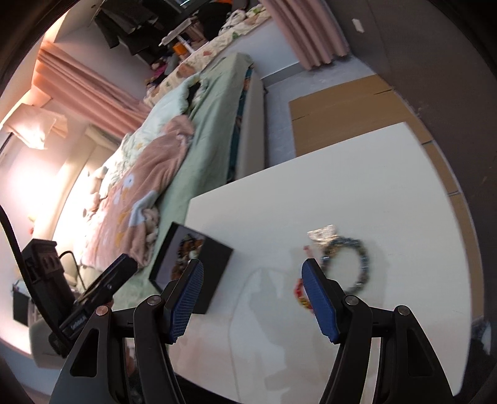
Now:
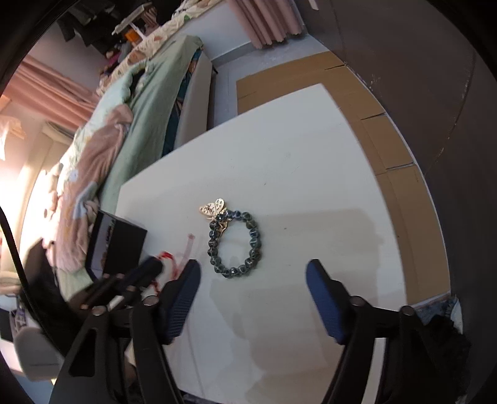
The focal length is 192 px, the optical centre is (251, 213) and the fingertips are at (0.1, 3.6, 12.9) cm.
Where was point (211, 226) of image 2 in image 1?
[322, 250]
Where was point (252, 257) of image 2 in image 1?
[362, 281]
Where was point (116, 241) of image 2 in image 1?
[203, 256]
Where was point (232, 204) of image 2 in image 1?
[341, 230]
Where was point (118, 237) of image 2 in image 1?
[206, 253]
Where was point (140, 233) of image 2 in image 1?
[227, 251]
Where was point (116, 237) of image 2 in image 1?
[204, 253]
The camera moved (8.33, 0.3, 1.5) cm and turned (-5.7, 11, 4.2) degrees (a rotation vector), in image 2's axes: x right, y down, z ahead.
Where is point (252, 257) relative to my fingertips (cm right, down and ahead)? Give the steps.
Same point in image 1: (362, 281)
Lens distortion: too large to triangulate
Depth: about 17.3 cm
Right of the camera = (x - centre x) * depth / focal length = (252 - 251) * 17.3 / 192 = 0.1 cm
Down from the camera = (y - centre y) * depth / focal length = (257 - 213) * 17.3 / 192 = 4.0 cm
Offset = (right, down, depth) - fingertips = (0.1, 4.0, 17.3) - (0.1, 3.6, 12.9) = (0.0, 0.4, 4.4) cm
If I closed now, would that point be between the fingertips? no
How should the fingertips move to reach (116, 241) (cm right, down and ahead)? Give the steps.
Same point in image 1: (203, 256)
Lens distortion: too large to triangulate
Depth: about 22.0 cm
Right of the camera: about -19.2 cm
Down from the camera: about 3.8 cm
Offset = (right, down, depth) - fingertips = (-19.2, 3.8, 22.0) - (0.1, 3.6, 12.9) = (-19.3, 0.2, 9.1) cm
If I closed now, would that point be between the fingertips? no
